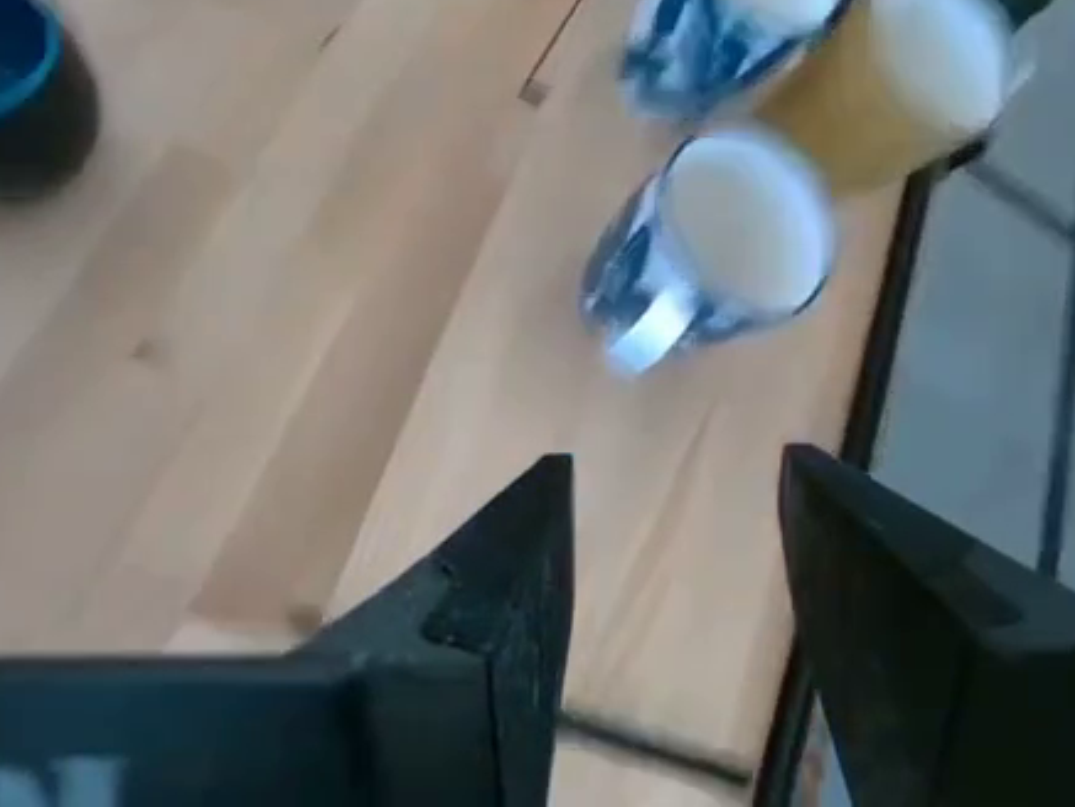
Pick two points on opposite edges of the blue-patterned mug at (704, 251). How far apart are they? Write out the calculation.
Real size ~ 7.7 cm
Endpoints: (672, 161), (734, 335)
Apparent size = sqrt((734 - 672)**2 + (335 - 161)**2) = 185 px
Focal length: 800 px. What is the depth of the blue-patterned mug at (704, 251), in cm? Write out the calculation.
Distance from the camera = focal length * real size / apparent size = 800 * 7.7 / 185 = 33.3 cm
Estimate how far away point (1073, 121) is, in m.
2.39
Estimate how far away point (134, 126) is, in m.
0.48
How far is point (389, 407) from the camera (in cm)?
50.6
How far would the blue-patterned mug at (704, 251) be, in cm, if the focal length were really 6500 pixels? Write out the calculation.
Distance from the camera = focal length * real size / apparent size = 6500 * 7.7 / 185 = 270.5 cm
